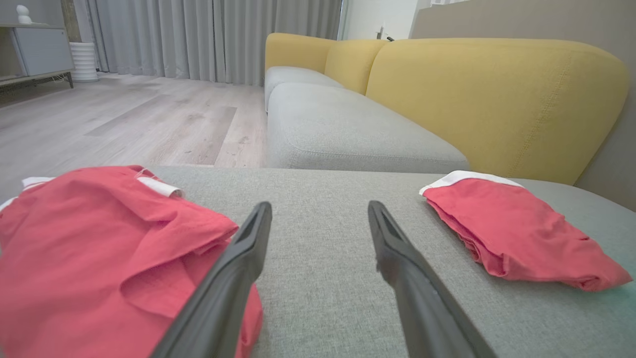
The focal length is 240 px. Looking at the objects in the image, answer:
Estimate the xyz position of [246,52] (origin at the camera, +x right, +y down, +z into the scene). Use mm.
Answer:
(-922, -1751, 3076)

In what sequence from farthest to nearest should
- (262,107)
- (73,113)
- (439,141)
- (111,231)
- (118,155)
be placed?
(262,107) > (73,113) > (118,155) > (439,141) > (111,231)

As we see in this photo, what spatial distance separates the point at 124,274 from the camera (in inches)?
4.92

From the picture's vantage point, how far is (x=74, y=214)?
0.14m

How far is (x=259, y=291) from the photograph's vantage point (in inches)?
7.04

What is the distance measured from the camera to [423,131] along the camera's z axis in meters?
0.83

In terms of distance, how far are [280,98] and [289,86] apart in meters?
0.26

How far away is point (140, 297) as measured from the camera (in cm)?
12.1

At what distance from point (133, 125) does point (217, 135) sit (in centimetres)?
51.7

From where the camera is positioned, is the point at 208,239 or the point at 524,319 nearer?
the point at 208,239

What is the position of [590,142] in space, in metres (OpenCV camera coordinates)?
(0.749, -0.130, 0.632)

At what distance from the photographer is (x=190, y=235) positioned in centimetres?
14.0

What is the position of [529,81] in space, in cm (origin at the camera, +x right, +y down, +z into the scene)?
(54.4, -28.0, 60.5)

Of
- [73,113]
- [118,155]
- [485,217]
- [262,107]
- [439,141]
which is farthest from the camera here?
[262,107]

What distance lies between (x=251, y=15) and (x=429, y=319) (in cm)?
364.9

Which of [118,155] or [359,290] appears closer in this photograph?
[359,290]

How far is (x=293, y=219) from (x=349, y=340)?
0.13 m

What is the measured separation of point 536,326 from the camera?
0.18m

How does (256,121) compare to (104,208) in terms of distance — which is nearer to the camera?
(104,208)

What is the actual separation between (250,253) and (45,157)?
1.50 meters

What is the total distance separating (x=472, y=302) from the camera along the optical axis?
0.19 meters

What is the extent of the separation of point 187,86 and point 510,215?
3.16 meters

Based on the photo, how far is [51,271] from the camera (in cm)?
12.4
